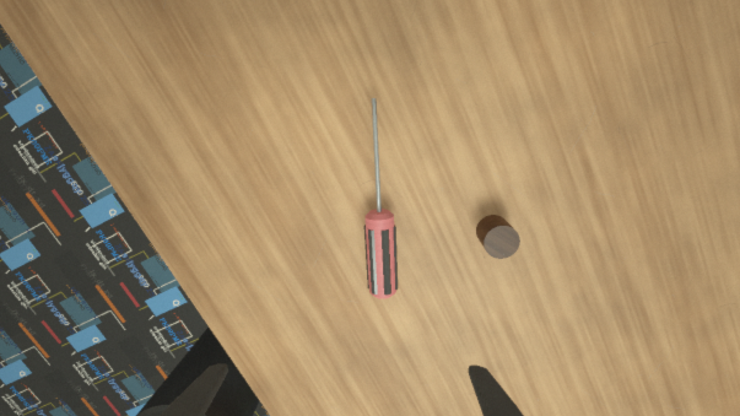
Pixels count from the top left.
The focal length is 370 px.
### I'd like the distance from the camera to the screwdriver seen at (381, 236).
Somewhere near 242 mm.

### What's the distance to the surface at (297, 381) from the camera position?
302 mm.

### Determine the distance from the cylinder seen at (497, 237) to the surface at (728, 287).
179 mm

